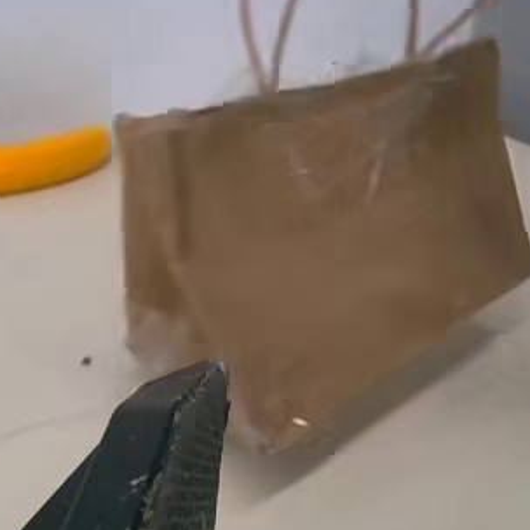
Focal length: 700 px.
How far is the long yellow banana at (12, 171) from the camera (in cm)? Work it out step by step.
Physical span ≈ 3.7 cm
Edges: (8, 145), (16, 192)
Span in the image = sqrt((16 - 8)^2 + (192 - 145)^2) = 48 px
Depth = focal length * physical span / span in the image = 700 * 3.7 / 48 = 54.0 cm
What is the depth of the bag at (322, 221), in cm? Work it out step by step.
Physical span ≈ 13.1 cm
Edges: (308, 88), (342, 410)
Span in the image = sqrt((342 - 308)^2 + (410 - 88)^2) = 324 px
Depth = focal length * physical span / span in the image = 700 * 13.1 / 324 = 28.3 cm
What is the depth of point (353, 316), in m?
0.292
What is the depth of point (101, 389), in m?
0.339
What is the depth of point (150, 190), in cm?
25.3
